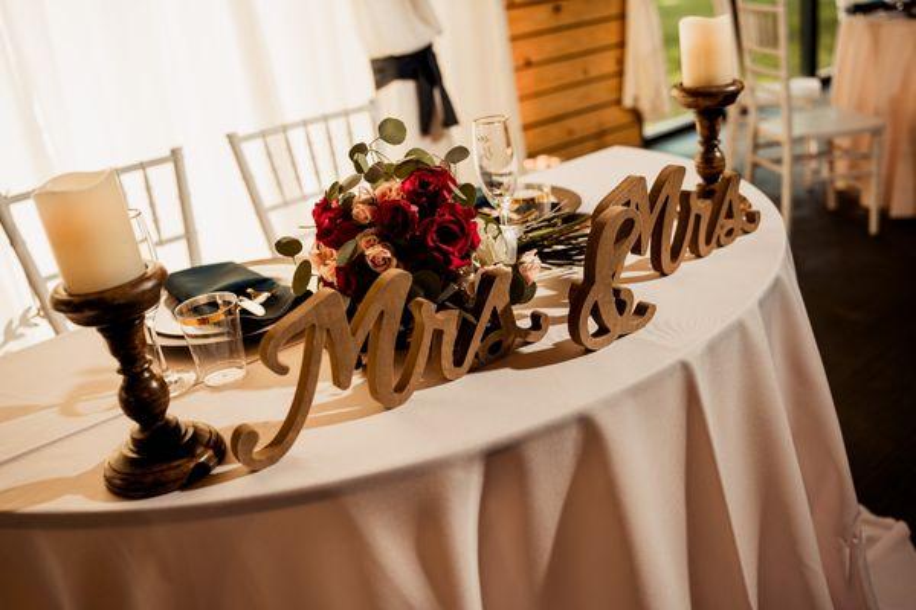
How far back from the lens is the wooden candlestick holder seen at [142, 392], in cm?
about 120 centimetres
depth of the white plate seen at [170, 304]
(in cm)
about 157 centimetres
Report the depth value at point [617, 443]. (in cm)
about 126 centimetres
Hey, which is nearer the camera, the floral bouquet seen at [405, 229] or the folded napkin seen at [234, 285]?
the floral bouquet
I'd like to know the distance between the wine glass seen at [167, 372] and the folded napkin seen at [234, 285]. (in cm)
about 15 centimetres
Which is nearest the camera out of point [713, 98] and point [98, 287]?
point [98, 287]
